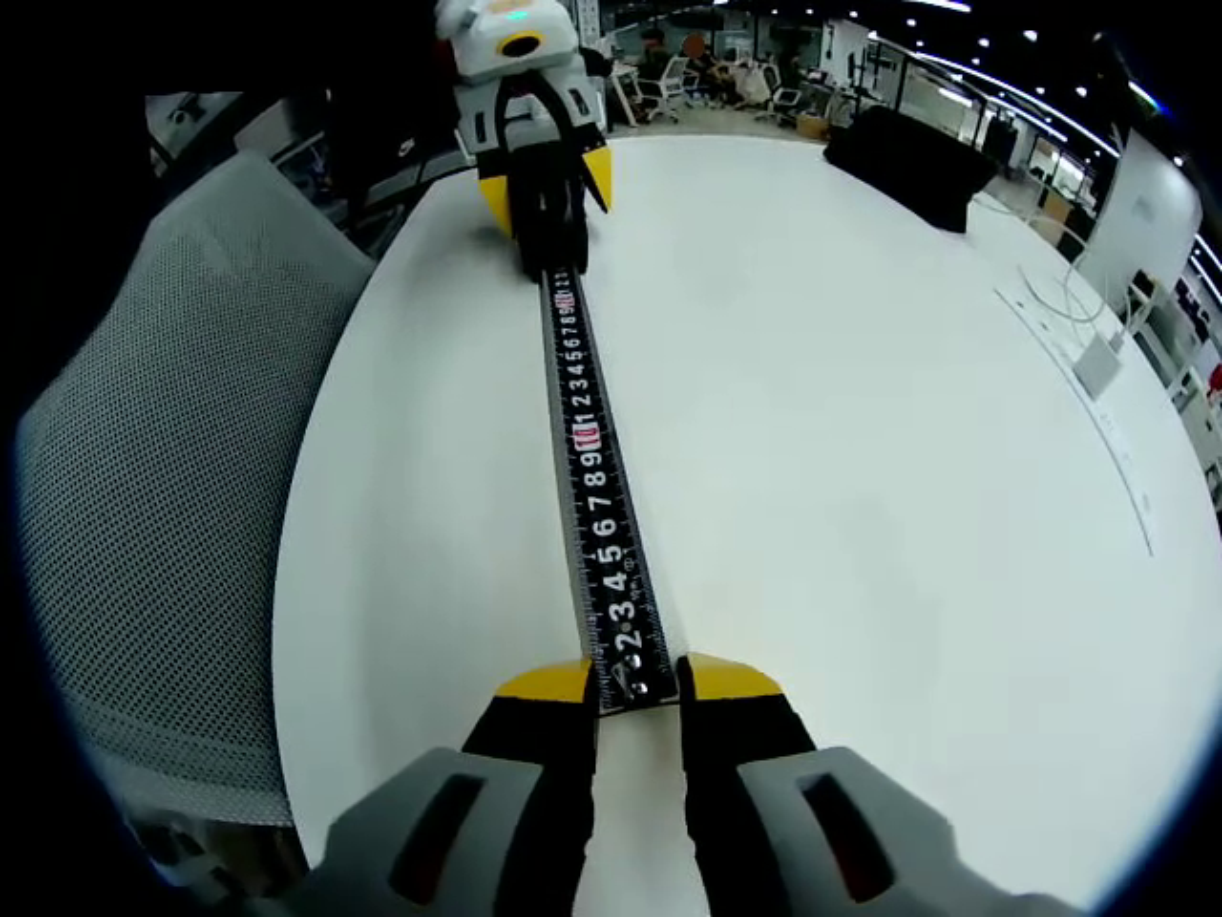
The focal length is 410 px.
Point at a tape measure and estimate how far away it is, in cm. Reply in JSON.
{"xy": [613, 591], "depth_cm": 13.2}
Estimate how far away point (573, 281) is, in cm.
22.2
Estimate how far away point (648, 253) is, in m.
0.254
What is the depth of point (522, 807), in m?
0.044
